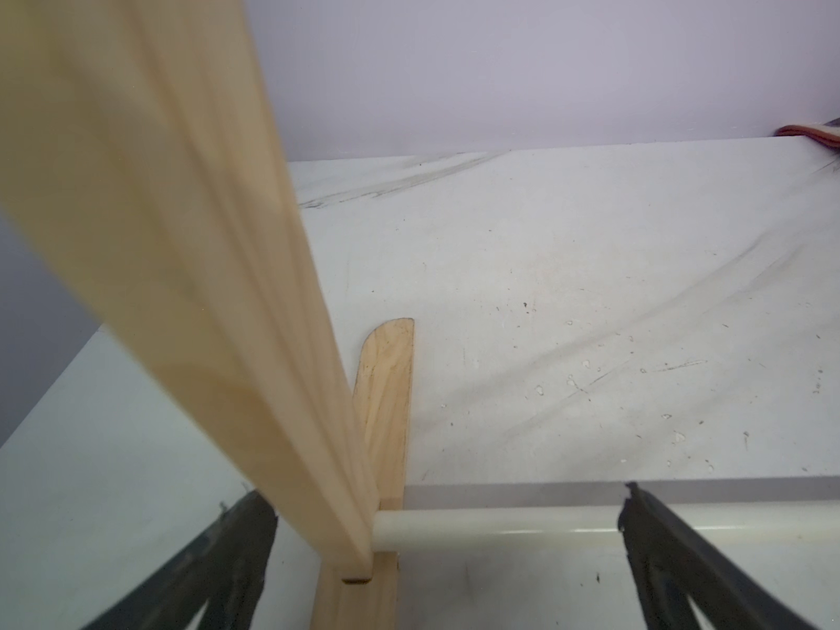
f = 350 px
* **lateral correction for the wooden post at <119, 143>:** 2.9 centimetres left
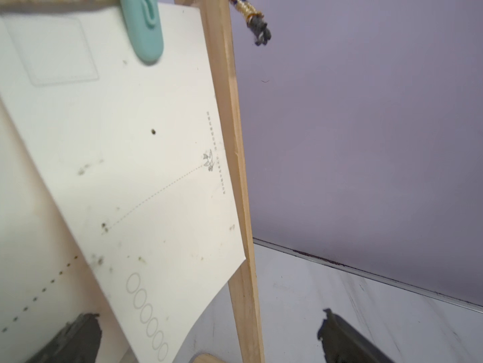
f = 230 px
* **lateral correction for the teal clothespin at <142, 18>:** 2.8 centimetres left
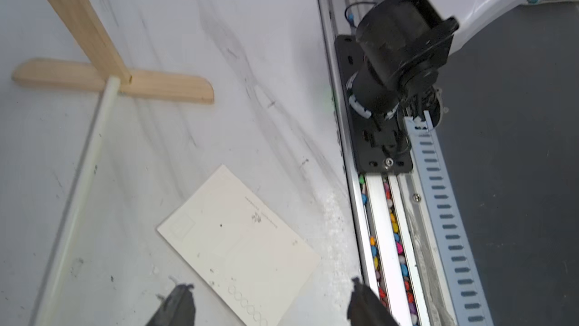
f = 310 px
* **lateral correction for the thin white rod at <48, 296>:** 20.5 centimetres left
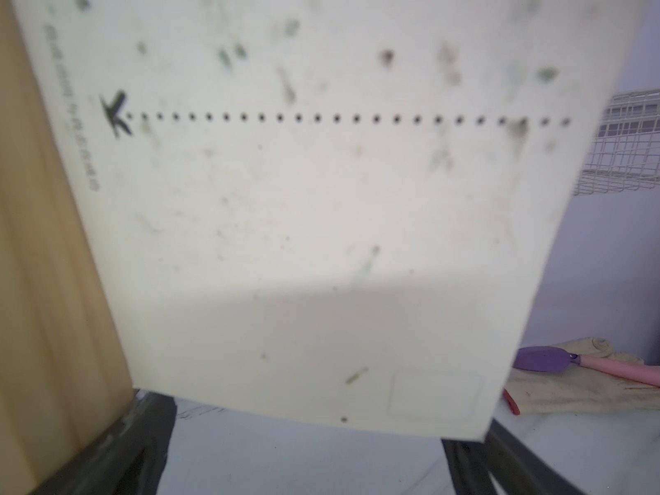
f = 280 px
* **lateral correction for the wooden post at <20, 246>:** 6.4 centimetres left
